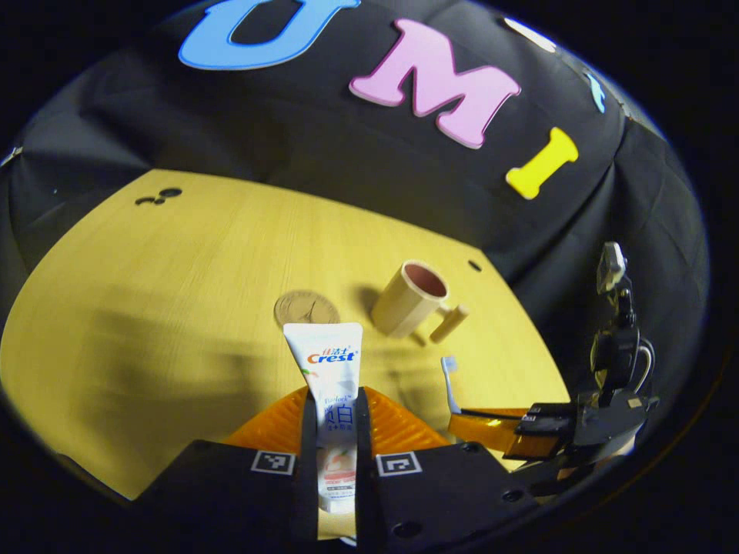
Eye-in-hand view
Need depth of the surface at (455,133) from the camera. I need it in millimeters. About 460 mm
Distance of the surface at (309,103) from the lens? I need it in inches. About 14.4 in
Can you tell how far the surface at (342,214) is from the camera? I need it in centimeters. About 58.4 cm
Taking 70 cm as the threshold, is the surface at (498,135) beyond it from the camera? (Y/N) N
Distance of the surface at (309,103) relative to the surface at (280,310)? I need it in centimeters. About 45.0 cm
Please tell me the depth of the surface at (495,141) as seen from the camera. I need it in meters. About 0.475 m
